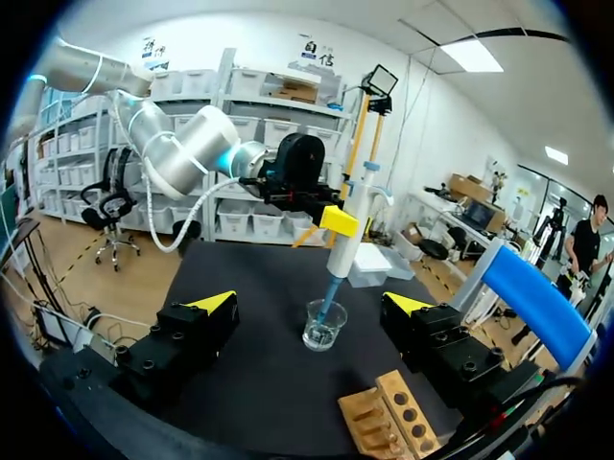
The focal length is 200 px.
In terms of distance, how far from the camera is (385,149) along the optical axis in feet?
7.317

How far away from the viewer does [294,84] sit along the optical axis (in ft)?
5.069

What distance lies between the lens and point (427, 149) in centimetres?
236.4

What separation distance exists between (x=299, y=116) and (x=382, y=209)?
155.6cm

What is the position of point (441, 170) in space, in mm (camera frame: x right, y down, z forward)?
(2008, -828, 2562)

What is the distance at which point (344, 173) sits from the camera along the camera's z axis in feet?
5.578

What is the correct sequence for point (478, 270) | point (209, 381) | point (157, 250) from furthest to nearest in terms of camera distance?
point (157, 250)
point (478, 270)
point (209, 381)

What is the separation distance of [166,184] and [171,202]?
1.783m

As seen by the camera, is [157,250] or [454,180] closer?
[157,250]

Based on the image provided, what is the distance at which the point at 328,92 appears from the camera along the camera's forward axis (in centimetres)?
184.0

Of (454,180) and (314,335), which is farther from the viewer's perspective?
(454,180)

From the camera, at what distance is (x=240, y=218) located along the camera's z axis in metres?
1.744

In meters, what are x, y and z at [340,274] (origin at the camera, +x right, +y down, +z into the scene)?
(0.037, 0.064, 0.248)

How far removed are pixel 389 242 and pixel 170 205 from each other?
104.05 inches

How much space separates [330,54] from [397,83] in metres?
0.911

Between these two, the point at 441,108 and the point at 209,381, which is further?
the point at 441,108

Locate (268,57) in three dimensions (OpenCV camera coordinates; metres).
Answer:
(-0.445, -1.741, 1.541)

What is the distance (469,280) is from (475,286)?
0.016 metres

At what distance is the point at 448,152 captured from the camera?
2.465 meters

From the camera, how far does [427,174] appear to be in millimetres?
2524

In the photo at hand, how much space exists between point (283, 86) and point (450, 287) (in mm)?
2731

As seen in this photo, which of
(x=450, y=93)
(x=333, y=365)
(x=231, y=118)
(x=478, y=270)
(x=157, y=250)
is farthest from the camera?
(x=450, y=93)

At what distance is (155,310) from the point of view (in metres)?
0.968
